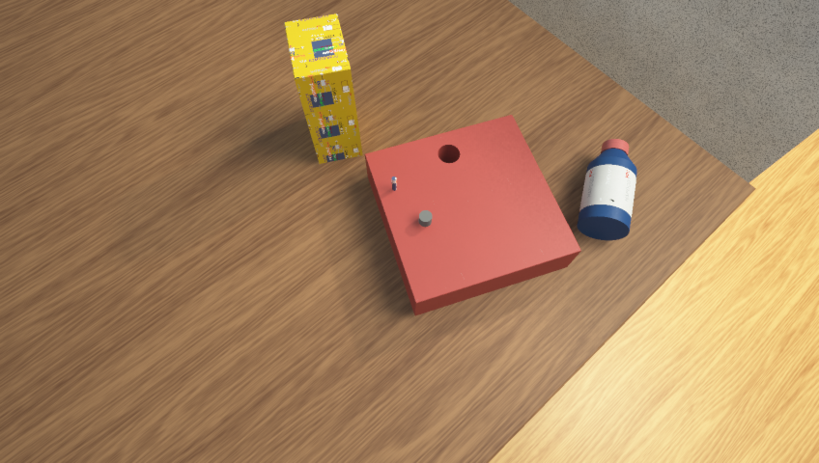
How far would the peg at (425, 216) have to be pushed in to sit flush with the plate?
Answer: 1.2 cm
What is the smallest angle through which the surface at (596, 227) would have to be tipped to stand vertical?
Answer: 0 degrees
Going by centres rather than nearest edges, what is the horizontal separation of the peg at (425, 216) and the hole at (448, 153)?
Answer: 8.8 cm
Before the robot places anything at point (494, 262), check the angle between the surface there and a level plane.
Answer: 0 degrees
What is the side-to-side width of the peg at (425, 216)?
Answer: 1.4 cm
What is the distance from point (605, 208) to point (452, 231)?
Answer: 16.5 cm
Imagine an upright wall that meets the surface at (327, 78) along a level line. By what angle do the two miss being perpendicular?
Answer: 90 degrees
